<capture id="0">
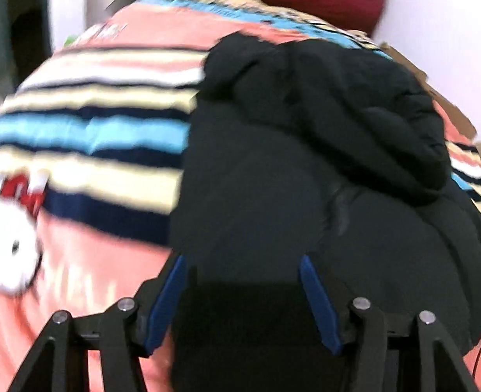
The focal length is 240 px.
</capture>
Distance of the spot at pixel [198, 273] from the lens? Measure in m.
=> 0.151
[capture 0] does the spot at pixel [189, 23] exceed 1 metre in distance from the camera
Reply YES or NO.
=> NO
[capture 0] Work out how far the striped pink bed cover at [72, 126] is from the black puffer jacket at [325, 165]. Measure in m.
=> 0.311
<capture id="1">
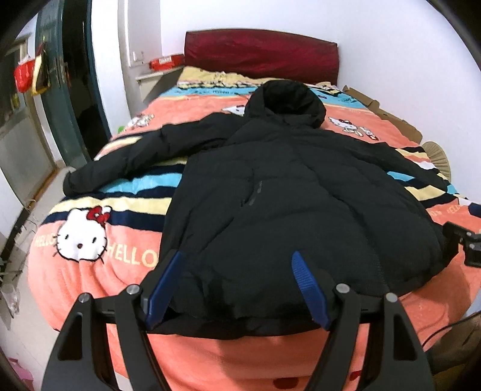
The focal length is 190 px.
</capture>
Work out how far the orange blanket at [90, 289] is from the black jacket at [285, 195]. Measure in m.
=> 0.333
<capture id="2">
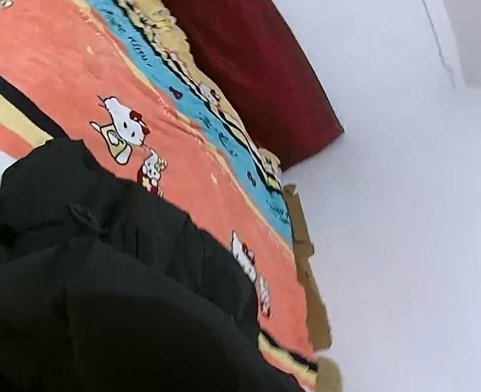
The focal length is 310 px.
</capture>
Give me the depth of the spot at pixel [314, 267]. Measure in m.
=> 1.343
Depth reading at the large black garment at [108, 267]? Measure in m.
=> 0.070
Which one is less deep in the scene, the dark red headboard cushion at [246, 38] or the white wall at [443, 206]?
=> white wall
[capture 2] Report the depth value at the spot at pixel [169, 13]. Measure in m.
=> 1.260
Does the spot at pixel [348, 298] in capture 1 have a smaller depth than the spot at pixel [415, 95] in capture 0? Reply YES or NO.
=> YES
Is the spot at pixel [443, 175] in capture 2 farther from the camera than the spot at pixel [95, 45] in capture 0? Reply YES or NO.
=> YES
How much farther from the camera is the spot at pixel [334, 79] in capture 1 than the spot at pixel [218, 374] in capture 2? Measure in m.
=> 1.297
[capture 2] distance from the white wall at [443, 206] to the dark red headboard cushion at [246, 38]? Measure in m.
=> 1.219
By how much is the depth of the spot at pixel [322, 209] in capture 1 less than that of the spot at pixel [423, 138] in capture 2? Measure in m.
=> 1.275
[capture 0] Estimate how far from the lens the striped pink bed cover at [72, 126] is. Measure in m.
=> 0.246
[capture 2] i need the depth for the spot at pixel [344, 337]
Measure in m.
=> 1.025
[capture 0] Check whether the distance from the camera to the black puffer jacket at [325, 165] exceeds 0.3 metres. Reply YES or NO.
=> NO
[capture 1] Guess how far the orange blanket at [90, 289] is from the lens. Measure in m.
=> 0.191
